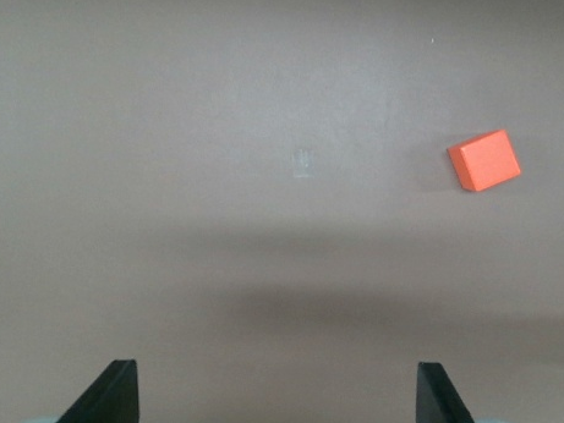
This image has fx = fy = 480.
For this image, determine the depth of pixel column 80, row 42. Around 53.5 centimeters.
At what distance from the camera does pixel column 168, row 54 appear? Around 52.9 centimeters.
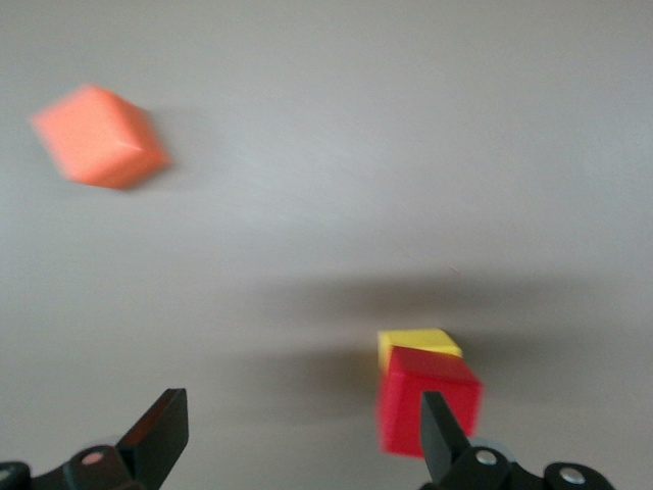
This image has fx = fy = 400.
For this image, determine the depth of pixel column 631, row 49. Around 29.2 centimeters.
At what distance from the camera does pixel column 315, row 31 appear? Around 30.0 centimeters.
